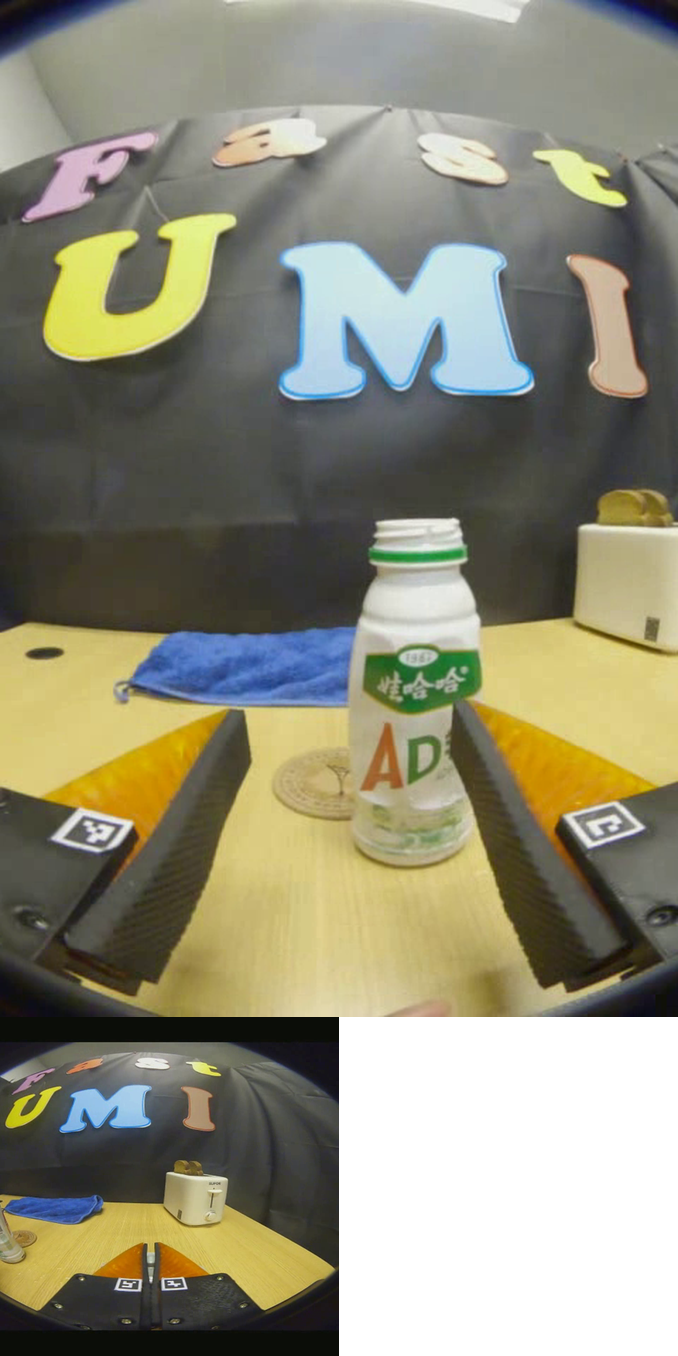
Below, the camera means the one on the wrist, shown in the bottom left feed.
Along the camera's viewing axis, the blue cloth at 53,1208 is 34.5 cm out.
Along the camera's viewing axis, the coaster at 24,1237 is 19.0 cm out.
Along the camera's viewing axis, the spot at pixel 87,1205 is 40.1 cm out.
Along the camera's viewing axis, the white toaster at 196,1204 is 36.7 cm out.
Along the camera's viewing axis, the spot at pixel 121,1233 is 31.9 cm out.
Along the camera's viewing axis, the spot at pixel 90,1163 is 50.0 cm out.
